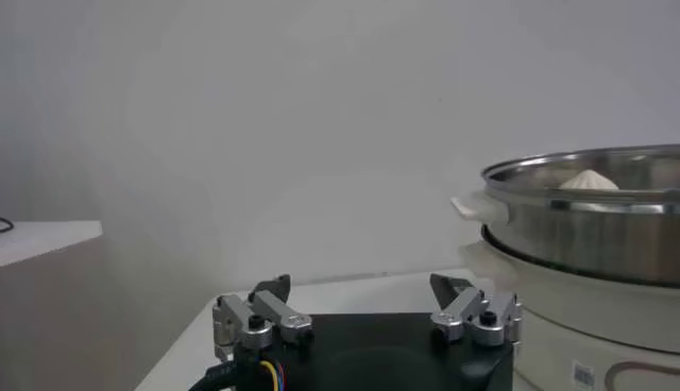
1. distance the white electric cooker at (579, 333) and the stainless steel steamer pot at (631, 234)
10.1 centimetres
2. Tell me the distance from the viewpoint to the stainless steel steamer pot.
25.3 centimetres
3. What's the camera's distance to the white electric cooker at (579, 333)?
29.8 centimetres
